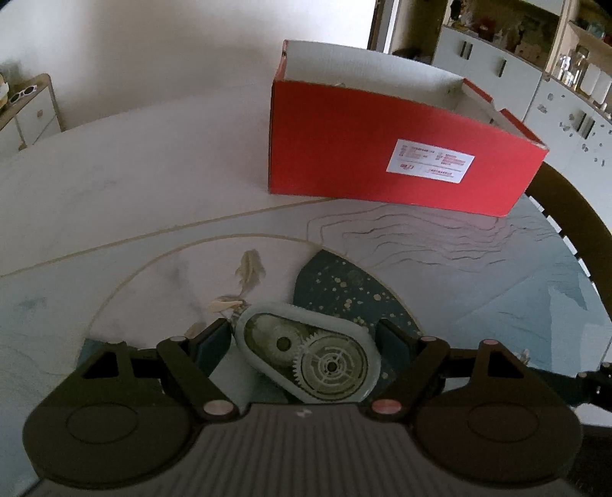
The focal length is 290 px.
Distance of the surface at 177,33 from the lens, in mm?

682 millimeters

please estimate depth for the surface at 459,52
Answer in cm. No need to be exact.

151 centimeters

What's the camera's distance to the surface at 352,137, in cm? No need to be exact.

20 centimeters

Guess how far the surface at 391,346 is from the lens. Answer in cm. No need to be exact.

11 centimeters

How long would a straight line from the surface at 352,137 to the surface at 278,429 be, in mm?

198 millimeters

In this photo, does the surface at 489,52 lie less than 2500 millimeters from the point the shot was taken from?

yes

